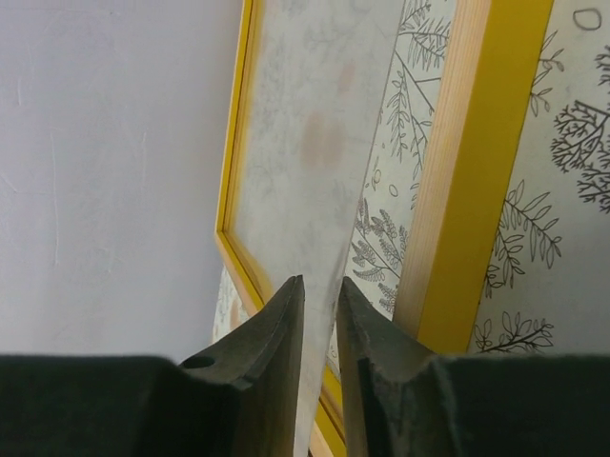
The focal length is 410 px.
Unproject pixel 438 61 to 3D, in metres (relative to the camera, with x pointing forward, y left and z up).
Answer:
(0.151, -0.050, 0.062)

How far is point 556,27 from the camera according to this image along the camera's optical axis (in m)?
0.104

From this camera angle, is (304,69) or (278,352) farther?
(304,69)

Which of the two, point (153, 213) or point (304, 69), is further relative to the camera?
point (153, 213)

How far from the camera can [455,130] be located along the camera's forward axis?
0.356 ft

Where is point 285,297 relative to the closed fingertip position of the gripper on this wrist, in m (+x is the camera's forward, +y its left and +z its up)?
(-0.032, 0.011, 0.001)

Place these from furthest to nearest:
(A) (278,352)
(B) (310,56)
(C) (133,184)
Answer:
(C) (133,184), (B) (310,56), (A) (278,352)

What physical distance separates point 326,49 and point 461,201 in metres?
0.190

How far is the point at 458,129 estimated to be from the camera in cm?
10.7

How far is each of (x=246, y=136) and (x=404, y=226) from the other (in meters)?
0.352

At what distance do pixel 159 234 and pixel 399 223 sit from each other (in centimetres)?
48.3

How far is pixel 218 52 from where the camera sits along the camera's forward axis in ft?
1.671

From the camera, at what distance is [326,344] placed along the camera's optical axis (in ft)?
0.733

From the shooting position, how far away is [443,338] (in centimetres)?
11.9

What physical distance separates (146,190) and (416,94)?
0.467 metres

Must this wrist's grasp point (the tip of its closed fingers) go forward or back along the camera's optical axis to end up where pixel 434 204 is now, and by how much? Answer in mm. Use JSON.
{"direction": "back", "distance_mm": 35}

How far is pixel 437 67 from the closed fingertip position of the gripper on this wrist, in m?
0.091

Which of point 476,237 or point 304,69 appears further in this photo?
point 304,69

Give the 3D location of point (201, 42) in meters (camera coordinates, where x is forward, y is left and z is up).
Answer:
(0.500, 0.124, 0.224)

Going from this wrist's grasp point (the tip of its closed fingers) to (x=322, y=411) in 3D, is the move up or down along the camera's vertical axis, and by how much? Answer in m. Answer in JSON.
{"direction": "down", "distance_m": 0.070}

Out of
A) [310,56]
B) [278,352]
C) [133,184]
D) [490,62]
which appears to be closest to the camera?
[278,352]

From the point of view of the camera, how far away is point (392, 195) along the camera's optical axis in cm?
17.3

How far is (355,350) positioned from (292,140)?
25.5 cm

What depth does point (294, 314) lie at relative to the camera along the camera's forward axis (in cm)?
10.2

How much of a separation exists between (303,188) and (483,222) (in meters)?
0.176

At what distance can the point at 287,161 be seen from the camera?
0.322 metres

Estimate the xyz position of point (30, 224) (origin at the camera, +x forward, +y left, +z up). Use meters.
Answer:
(0.534, 0.349, 0.005)
